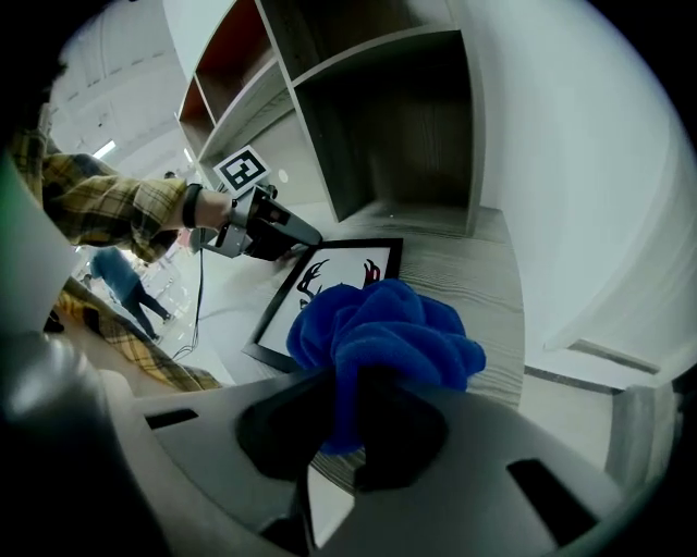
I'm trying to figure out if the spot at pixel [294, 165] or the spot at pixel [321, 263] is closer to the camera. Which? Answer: spot at pixel [321, 263]
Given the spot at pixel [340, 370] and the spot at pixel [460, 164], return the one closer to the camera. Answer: spot at pixel [340, 370]
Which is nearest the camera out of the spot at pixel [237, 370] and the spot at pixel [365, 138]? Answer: spot at pixel [237, 370]
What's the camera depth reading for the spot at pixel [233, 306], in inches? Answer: 9.7
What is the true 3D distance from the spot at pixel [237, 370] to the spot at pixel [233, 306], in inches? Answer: 4.9
